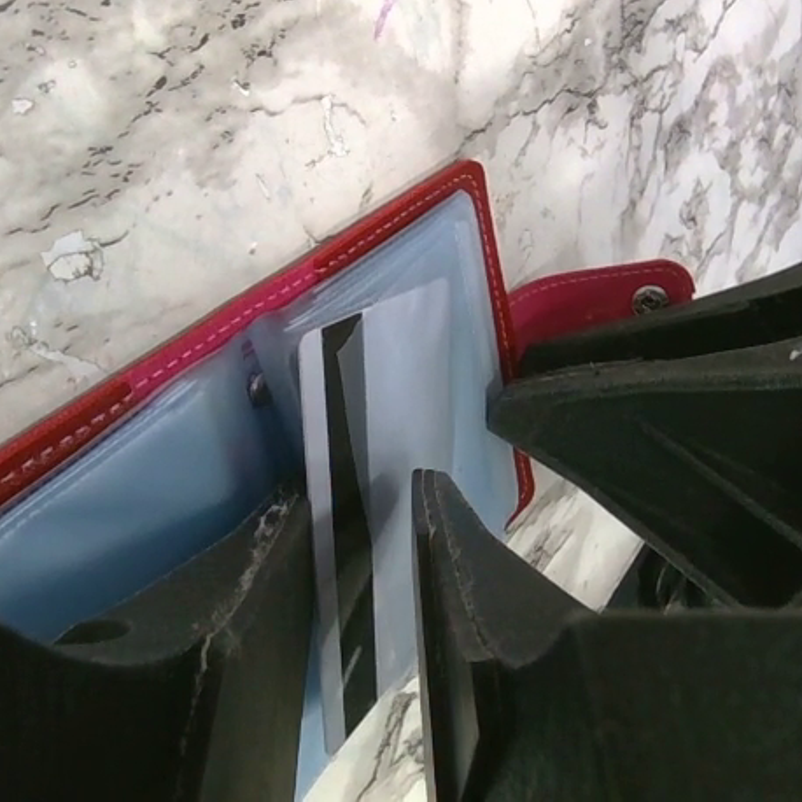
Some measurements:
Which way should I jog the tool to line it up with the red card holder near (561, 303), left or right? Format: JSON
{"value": "right"}
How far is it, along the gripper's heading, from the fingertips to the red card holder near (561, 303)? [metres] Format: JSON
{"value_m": 0.066}
